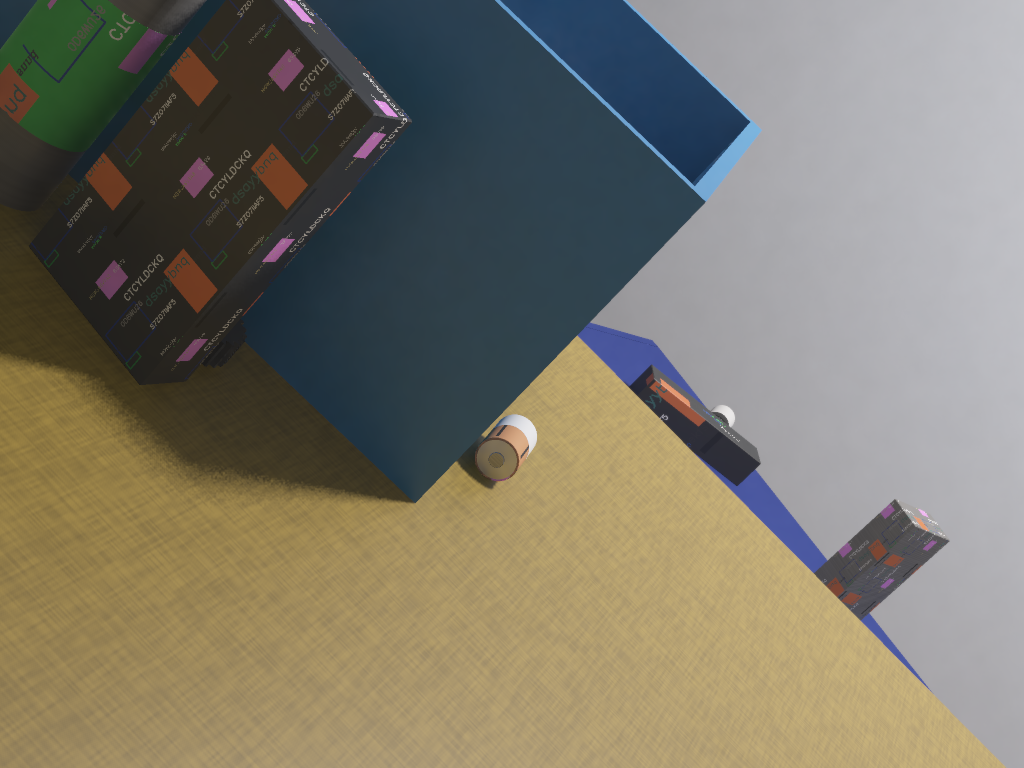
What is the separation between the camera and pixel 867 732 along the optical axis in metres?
1.18

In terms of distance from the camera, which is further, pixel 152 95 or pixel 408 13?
pixel 408 13

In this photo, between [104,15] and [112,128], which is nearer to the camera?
[104,15]

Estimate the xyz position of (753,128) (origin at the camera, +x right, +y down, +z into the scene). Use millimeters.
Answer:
(151, -160, 1149)

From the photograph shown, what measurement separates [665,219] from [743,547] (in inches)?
17.09

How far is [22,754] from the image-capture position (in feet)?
2.00

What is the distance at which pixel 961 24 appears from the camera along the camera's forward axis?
3.70 metres

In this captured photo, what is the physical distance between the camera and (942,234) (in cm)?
366.8

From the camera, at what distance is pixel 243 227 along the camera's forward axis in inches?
32.17

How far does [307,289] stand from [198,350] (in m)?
0.10

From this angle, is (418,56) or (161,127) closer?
(161,127)

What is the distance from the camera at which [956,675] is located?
354.9 cm

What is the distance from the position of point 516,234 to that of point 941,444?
2844 millimetres

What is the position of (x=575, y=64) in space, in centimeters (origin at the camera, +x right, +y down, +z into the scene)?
(4.1, -20.4, 117.5)

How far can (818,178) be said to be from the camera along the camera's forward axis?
12.561ft

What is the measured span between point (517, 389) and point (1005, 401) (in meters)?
2.80

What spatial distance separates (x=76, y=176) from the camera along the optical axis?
37.55 inches

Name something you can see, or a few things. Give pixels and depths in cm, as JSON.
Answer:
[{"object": "battery", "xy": [505, 448], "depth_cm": 103.8}]
